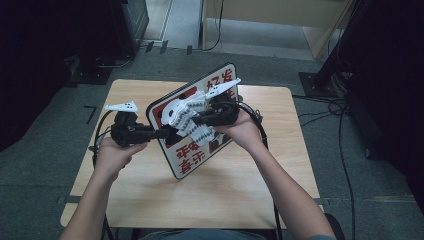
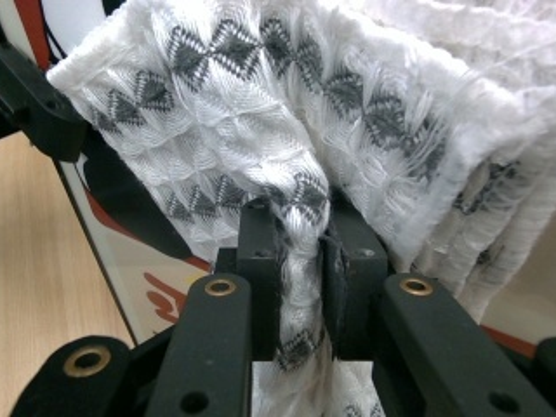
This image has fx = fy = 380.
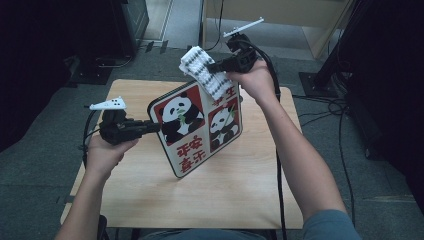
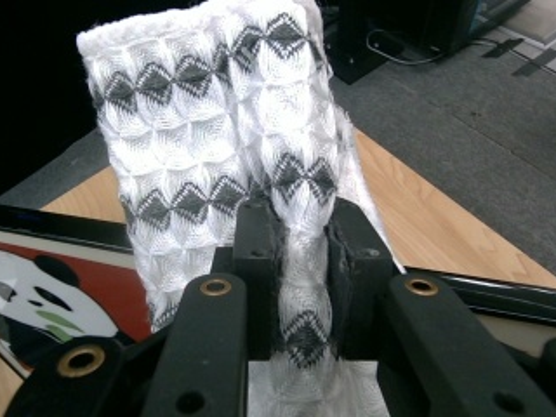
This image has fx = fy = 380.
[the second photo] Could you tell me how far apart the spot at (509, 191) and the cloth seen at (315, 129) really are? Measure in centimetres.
about 3.9 centimeters
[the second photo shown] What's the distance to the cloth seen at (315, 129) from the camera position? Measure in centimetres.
about 8.2 centimeters
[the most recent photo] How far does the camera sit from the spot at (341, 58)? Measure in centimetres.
about 154.2 centimeters
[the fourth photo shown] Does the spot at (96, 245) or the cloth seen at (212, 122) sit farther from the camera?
the spot at (96, 245)
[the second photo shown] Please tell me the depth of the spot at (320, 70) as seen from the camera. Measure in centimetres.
about 7.4 centimeters
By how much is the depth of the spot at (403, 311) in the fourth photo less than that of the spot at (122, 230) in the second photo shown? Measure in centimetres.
10.9 centimeters
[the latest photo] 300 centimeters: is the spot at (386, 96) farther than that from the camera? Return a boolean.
false
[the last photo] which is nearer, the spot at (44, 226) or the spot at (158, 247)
the spot at (158, 247)
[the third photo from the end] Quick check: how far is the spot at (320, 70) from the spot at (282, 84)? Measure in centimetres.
about 0.9 centimeters
